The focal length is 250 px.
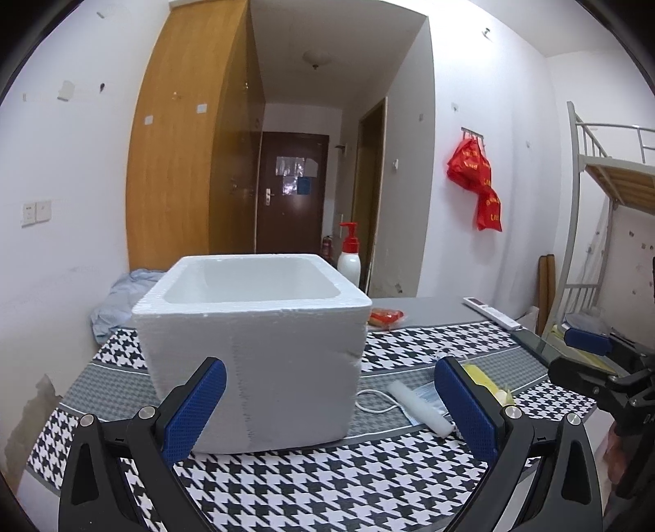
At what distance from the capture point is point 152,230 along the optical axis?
1.21m

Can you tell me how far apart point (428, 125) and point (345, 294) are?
5.235ft

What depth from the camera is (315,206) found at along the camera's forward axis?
12.423 feet

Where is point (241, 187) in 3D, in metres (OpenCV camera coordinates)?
(-0.857, -0.945, 2.210)

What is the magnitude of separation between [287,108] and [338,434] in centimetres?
420.1

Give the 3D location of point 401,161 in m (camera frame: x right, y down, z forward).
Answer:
(0.539, -0.925, 1.670)

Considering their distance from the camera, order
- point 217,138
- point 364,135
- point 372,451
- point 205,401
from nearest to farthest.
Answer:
point 205,401 < point 372,451 < point 217,138 < point 364,135

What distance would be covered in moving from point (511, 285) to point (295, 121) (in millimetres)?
3626

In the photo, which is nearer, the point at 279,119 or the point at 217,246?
the point at 217,246

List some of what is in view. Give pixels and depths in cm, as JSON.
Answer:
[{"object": "white foam box", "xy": [253, 347], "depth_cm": 16.4}, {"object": "table", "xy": [328, 482], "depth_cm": 18.2}, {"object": "lotion bottle", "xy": [348, 262], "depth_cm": 42.3}]

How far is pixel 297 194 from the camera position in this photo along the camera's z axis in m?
3.68

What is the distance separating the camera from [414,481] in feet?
0.59

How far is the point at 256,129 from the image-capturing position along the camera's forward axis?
2723 millimetres

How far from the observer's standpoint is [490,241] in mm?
1516

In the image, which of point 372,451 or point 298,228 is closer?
point 372,451

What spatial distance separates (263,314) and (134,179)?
1.59m

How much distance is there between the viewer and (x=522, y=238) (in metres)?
1.57

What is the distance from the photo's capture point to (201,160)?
114.5 cm
